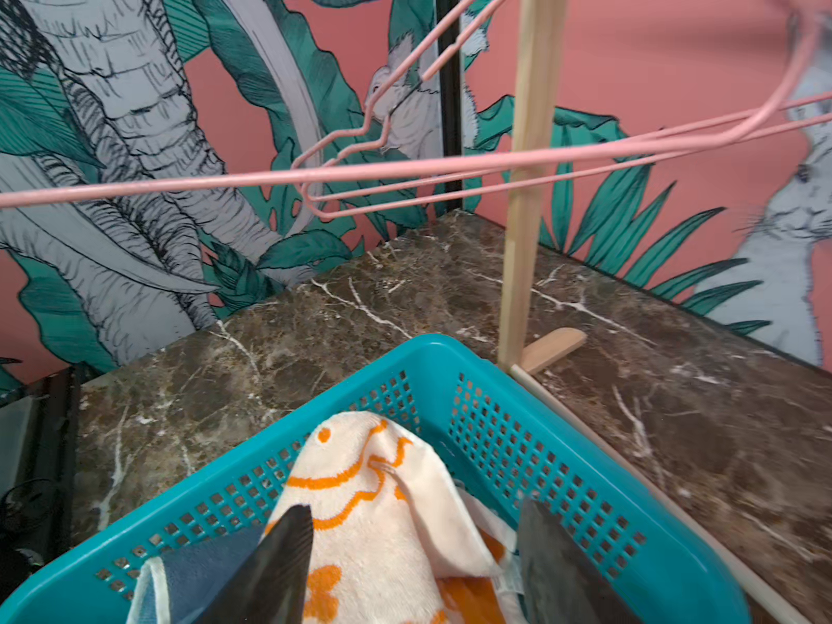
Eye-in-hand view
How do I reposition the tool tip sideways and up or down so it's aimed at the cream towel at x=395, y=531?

Approximately 12 mm left and 145 mm down.

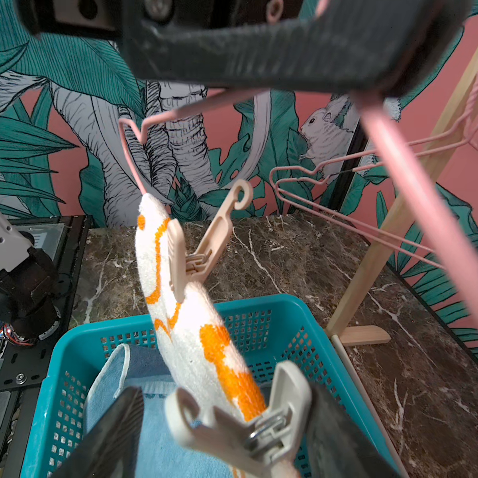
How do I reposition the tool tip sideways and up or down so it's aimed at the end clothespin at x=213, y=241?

Approximately 5 mm left and 21 mm up.

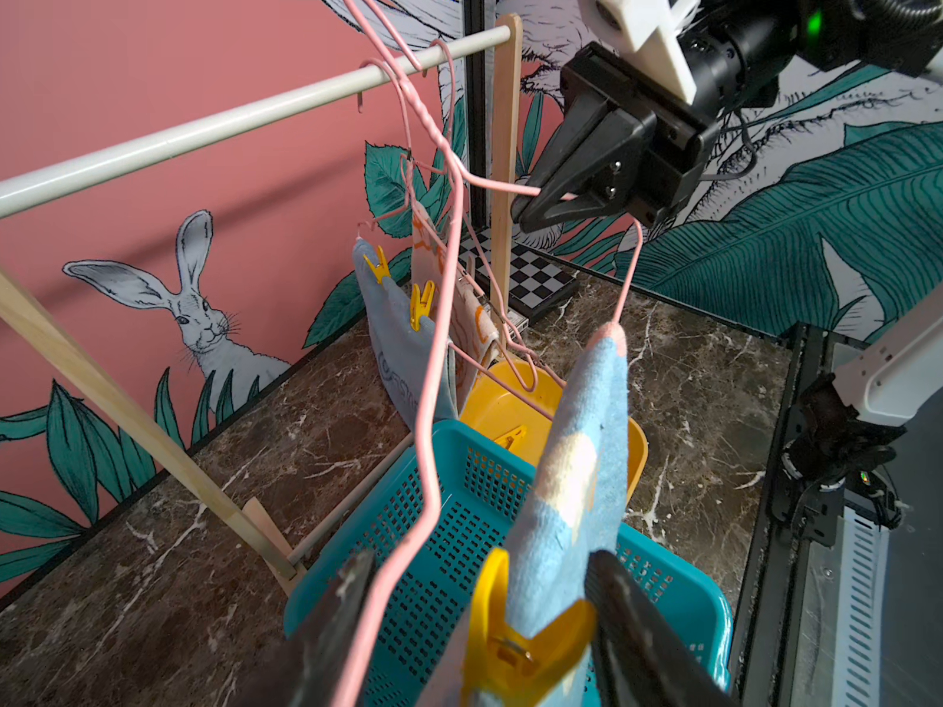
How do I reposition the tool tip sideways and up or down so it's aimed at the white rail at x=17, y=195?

Approximately 223 mm left and 61 mm up.

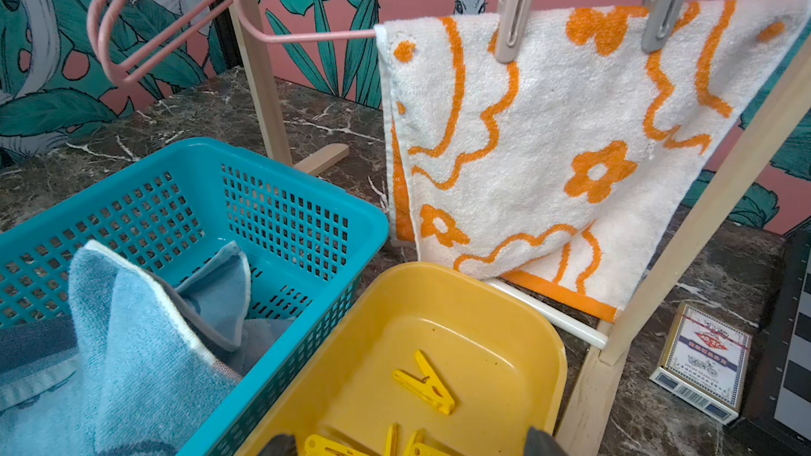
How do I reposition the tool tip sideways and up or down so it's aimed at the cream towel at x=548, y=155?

Approximately 95 mm right and 22 mm up.

